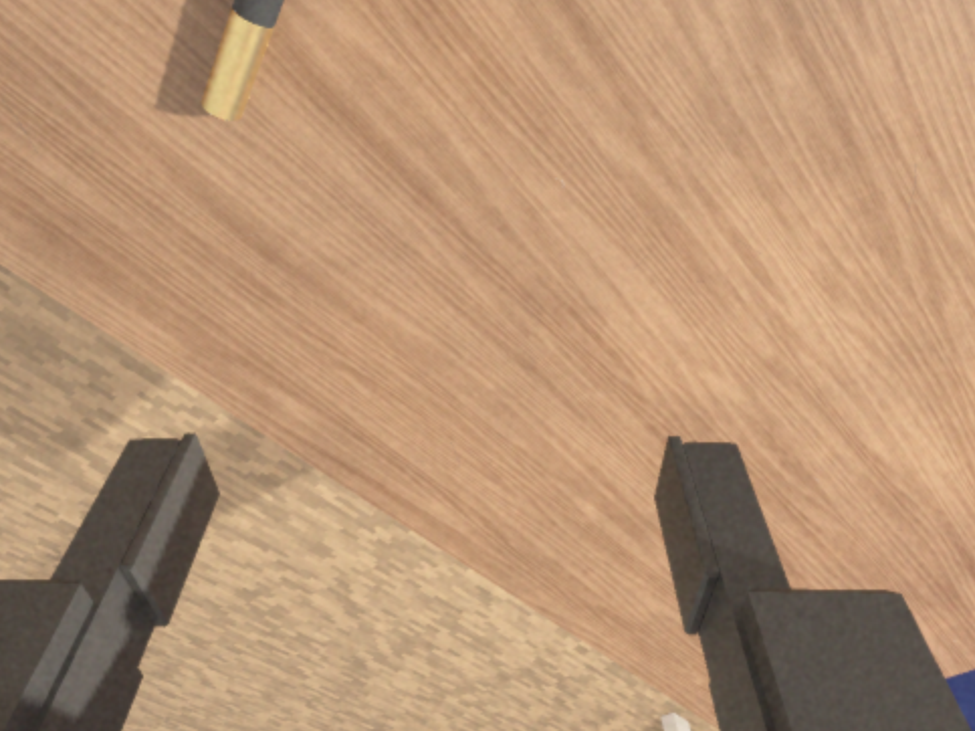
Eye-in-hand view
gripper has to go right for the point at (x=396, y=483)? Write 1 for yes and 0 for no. 0
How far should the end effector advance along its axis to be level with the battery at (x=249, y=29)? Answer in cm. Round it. Something like 9 cm.
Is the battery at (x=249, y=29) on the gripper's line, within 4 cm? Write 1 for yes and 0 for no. 0
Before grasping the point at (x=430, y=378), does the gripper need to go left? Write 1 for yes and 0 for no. 1
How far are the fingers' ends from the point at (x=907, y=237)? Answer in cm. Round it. 18 cm away.
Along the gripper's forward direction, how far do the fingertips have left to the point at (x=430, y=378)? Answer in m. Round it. It's 0.10 m.
